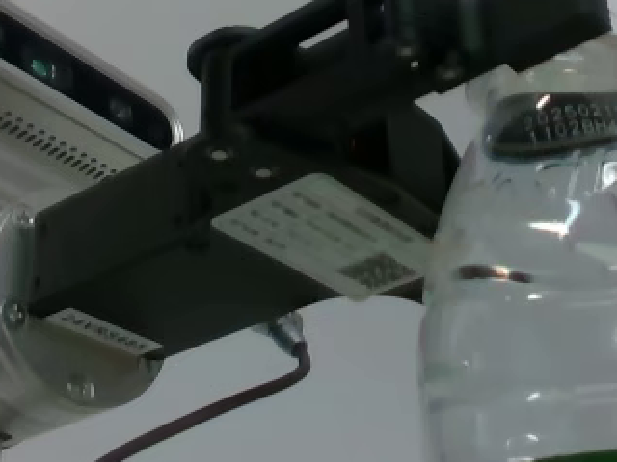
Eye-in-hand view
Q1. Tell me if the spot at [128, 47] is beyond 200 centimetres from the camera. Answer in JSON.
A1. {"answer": false}

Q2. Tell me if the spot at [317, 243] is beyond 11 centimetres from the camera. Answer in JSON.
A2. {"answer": true}

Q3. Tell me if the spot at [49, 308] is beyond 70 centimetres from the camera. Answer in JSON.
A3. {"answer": false}

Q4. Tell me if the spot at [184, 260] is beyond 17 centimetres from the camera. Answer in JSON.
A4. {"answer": true}

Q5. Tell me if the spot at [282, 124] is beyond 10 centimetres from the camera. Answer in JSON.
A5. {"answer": true}

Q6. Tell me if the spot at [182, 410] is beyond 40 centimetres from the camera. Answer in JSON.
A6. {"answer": true}

